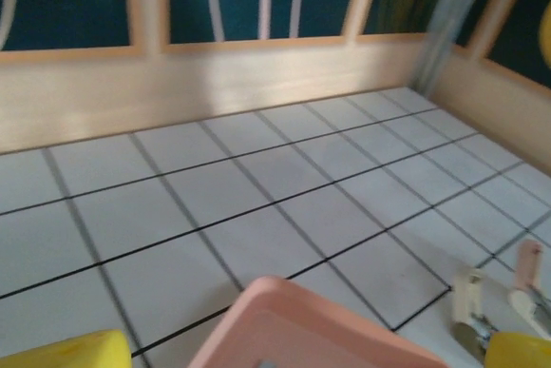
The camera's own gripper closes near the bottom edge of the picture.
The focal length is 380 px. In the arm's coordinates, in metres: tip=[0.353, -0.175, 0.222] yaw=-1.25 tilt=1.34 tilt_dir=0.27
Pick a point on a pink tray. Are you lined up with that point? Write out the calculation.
Pink tray: pixel (275, 285)
Spot straight below the gripper: below the picture
Error right in the picture ≈ 0.009 m
Error up in the picture ≈ 0.159 m
Picture right, in the arm's axes = (cos(yaw), sin(yaw)) = (cos(-1.25), sin(-1.25)) = (0.315, -0.949)
Picture up, in the arm's axes = (-sin(yaw), cos(yaw)) = (0.949, 0.315)
Move = error right * picture right + error up * picture up = 0.009 * (0.315, -0.949) + 0.159 * (0.949, 0.315) = (0.154, 0.042) m
Goal = tip + move = (0.353, -0.175) + (0.154, 0.042) = (0.507, -0.133) m
Distance to move = sqrt(0.154^2 + 0.042^2) = 0.160 m
Lined up (within 0.02 m)? 0.160 >= 0.02, so no
